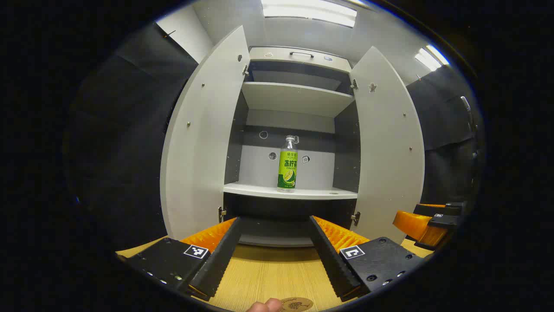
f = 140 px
Please compare the spot at <224, 229> and the spot at <378, 154> and say which is nearer to the camera. the spot at <224, 229>
Please compare the spot at <265, 206> and the bottle near <287, 164> and say which is nearer to the camera. the bottle near <287, 164>
Please compare the spot at <218, 157> and the spot at <359, 180> and say which is nearer to the camera. the spot at <218, 157>
Please compare the spot at <274, 155> and the spot at <363, 108> and say which is nearer to the camera. the spot at <363, 108>
Estimate the distance that separates the bottle near <287, 164> and the spot at <274, 155>. roughly 254 mm
